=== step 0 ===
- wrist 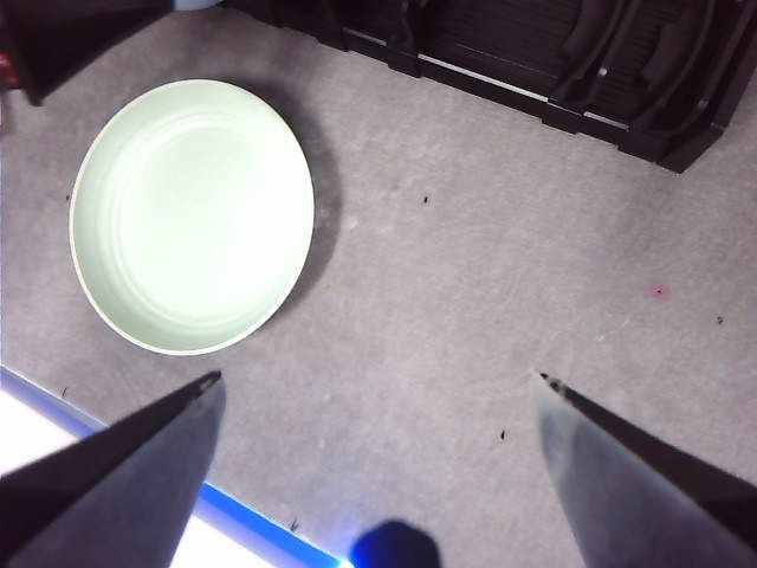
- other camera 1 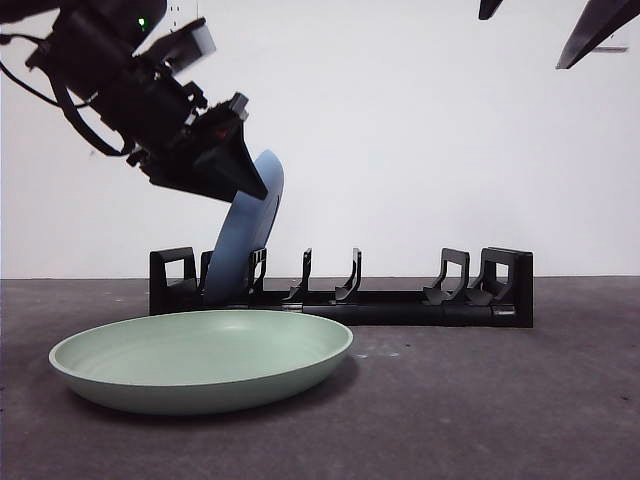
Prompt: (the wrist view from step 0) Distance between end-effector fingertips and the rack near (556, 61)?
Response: Something like 29.2 cm.

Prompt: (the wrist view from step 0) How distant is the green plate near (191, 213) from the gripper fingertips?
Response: Around 33.1 cm to the green plate near (191, 213).

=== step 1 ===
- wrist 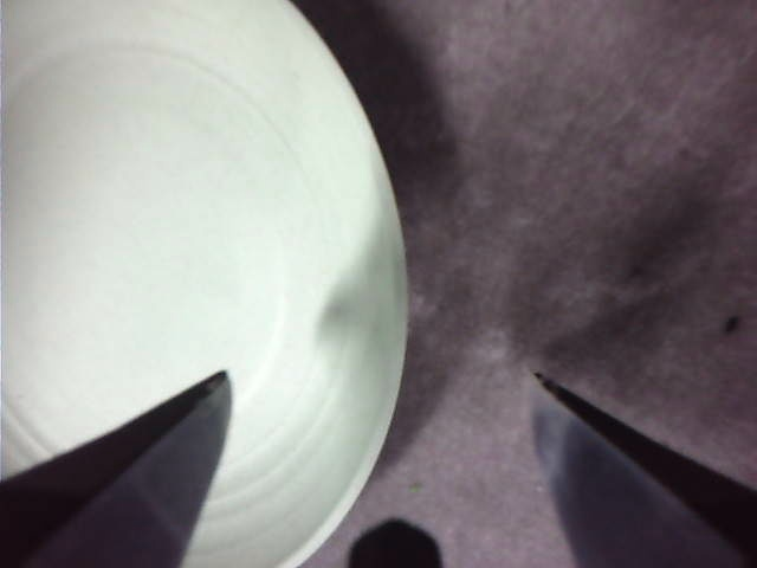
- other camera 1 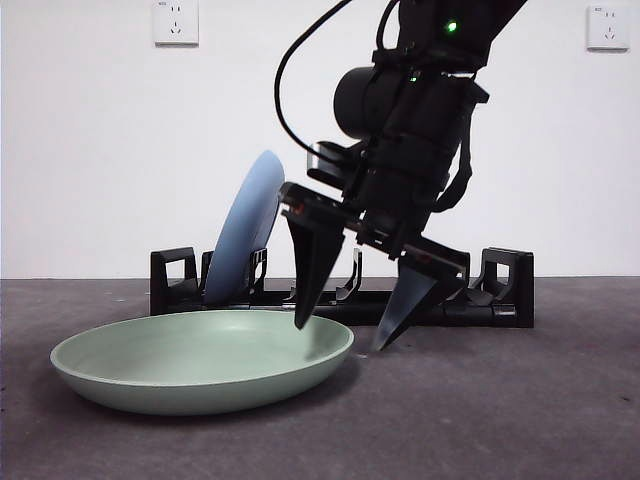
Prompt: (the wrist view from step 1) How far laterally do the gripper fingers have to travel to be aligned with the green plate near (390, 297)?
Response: 0.1 cm right, approximately.

